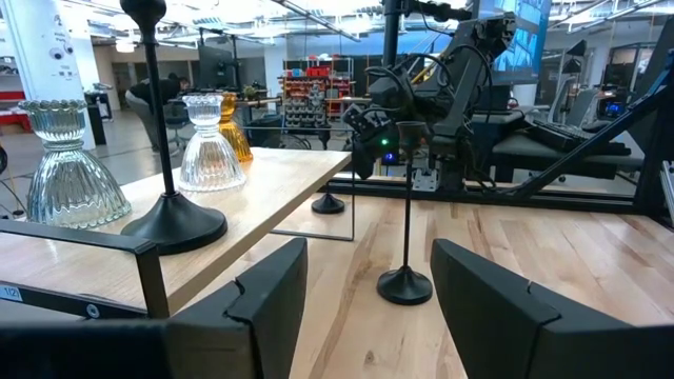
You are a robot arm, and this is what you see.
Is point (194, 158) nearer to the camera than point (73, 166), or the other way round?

point (73, 166)

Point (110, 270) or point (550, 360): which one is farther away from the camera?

point (110, 270)

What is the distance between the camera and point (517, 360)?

6.4 cm

